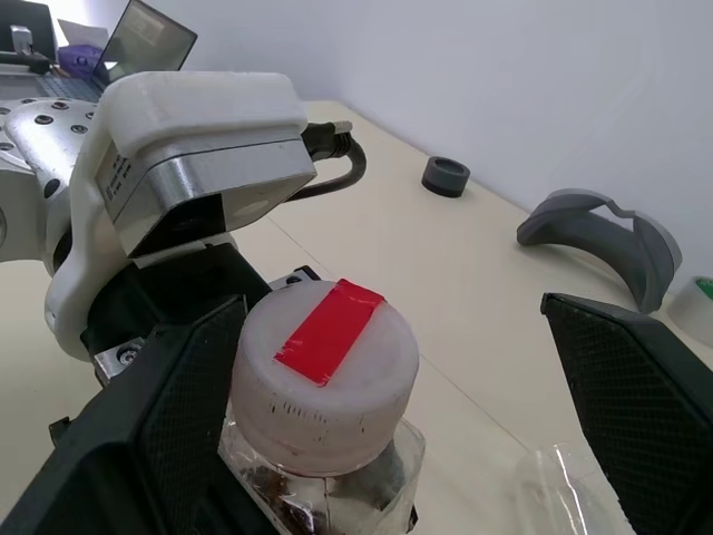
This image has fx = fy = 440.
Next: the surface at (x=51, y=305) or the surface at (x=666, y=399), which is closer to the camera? surface at (x=666, y=399)
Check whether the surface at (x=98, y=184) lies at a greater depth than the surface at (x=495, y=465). no
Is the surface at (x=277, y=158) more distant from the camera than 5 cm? yes
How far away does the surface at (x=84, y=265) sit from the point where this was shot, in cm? 12.3
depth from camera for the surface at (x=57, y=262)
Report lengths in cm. 15.8
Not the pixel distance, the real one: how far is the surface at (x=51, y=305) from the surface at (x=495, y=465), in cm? 27.2
